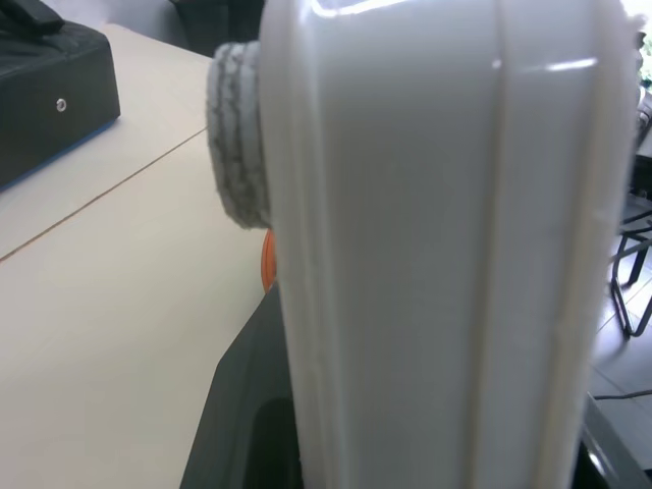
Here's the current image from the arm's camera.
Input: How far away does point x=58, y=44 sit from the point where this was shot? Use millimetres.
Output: 315mm
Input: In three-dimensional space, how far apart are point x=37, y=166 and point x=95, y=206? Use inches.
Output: 2.6in
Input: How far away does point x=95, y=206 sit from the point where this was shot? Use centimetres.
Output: 29.5cm
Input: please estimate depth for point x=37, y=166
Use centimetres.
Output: 31.1cm
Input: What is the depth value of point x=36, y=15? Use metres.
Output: 0.308m
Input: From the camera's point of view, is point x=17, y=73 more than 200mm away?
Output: yes
